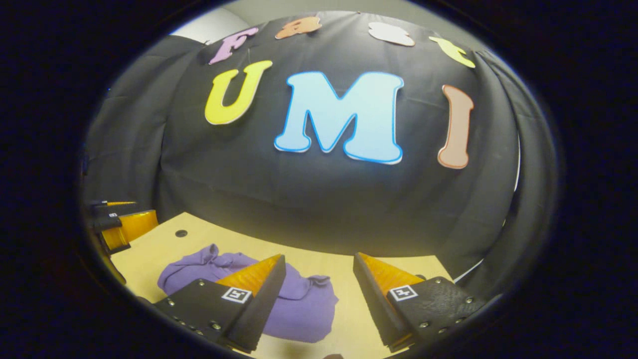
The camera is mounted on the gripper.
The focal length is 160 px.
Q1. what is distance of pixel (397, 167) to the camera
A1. about 380 mm

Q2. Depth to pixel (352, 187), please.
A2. about 414 mm

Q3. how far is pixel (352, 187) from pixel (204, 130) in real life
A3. about 610 mm

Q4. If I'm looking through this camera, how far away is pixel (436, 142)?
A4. about 342 mm

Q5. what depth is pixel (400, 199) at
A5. about 401 mm

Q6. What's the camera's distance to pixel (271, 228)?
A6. about 487 mm

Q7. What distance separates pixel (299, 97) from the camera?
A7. about 401 mm

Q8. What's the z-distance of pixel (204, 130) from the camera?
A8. about 488 mm

